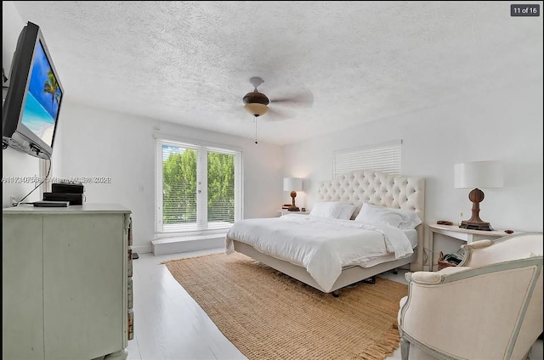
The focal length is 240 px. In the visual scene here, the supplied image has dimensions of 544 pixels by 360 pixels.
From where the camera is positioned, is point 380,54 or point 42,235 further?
point 380,54

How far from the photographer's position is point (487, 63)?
217 centimetres

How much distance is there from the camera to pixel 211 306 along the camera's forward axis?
2.27 meters

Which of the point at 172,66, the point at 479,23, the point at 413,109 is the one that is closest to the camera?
the point at 479,23

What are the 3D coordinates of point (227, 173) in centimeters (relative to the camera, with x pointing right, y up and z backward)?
(-100, 14, -529)

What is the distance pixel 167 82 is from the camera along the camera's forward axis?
2.72 meters

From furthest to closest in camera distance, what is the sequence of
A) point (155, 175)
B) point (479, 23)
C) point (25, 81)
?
point (155, 175) → point (479, 23) → point (25, 81)

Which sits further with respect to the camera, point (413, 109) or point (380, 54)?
point (413, 109)

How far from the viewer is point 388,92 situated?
289cm

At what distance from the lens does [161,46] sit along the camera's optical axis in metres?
2.02

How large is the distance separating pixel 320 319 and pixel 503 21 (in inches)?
102

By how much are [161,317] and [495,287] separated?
2.36m

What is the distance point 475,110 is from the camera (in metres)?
2.77

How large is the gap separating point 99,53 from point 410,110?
3.90 meters

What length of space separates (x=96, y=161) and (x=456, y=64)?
15.9 feet

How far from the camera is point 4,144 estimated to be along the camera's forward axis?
131 centimetres

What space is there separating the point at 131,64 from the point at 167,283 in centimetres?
245

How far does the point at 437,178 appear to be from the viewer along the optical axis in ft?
10.8

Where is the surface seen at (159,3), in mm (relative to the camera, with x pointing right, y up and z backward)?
(-745, 1166, -1558)

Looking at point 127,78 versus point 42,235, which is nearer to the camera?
point 42,235

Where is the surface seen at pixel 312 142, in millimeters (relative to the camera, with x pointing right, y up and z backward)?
(909, 851, -5301)

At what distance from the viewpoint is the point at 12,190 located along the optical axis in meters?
1.53

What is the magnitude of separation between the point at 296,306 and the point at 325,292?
0.38 metres
